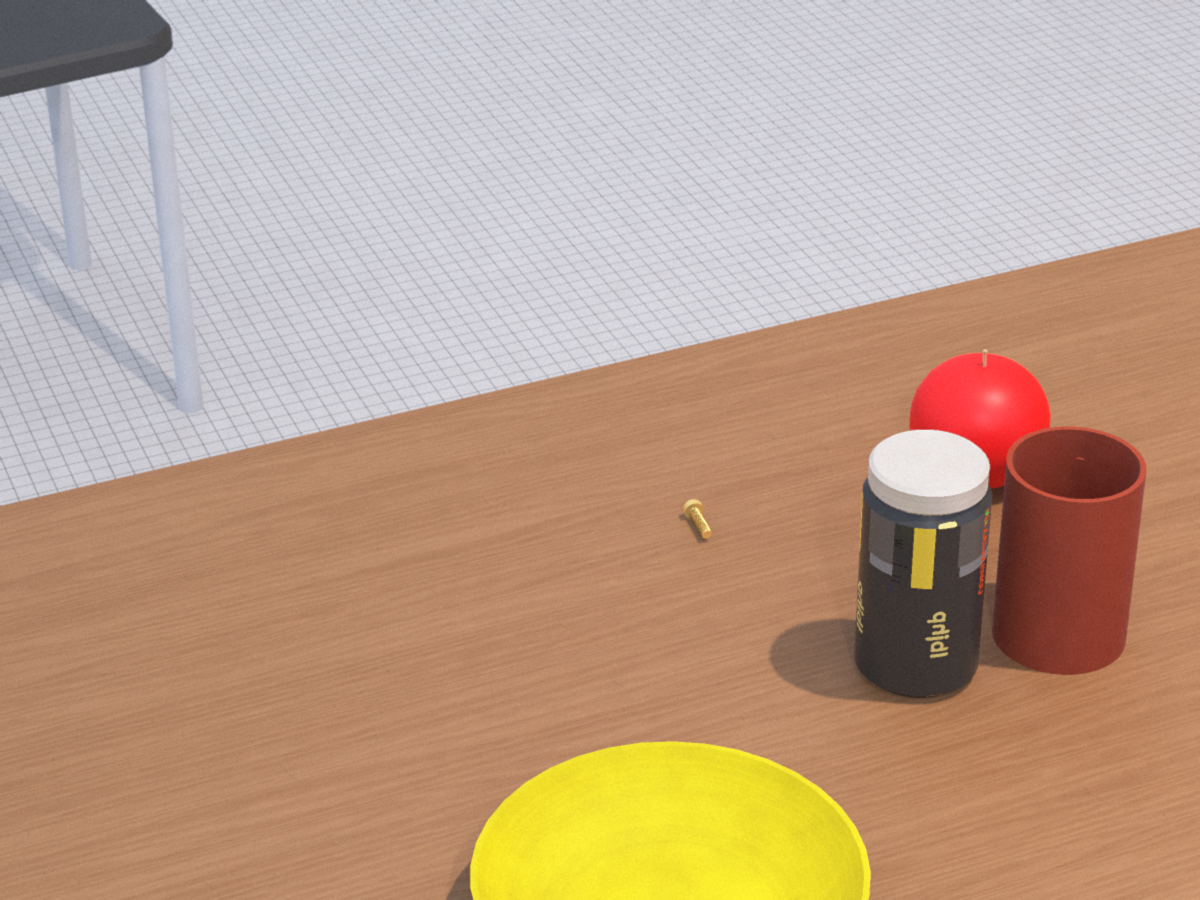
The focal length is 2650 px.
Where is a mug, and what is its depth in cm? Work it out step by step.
Position in the image: (1067, 549)
Endpoints: (1058, 673), (1079, 427)
Span in the image = sqrt((1079 - 1058)^2 + (673 - 427)^2) = 247 px
Real span: about 13.2 cm
Depth = focal length * real span / span in the image = 2650 * 13.2 / 247 = 141.6 cm
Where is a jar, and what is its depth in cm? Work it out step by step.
Position in the image: (922, 563)
Endpoints: (915, 697), (930, 430)
Span in the image = sqrt((930 - 915)^2 + (697 - 430)^2) = 267 px
Real span: about 14.2 cm
Depth = focal length * real span / span in the image = 2650 * 14.2 / 267 = 140.9 cm
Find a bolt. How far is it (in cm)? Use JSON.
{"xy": [695, 515], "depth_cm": 153.5}
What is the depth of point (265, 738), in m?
1.382
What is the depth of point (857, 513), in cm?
154.9
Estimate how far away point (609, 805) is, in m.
1.309
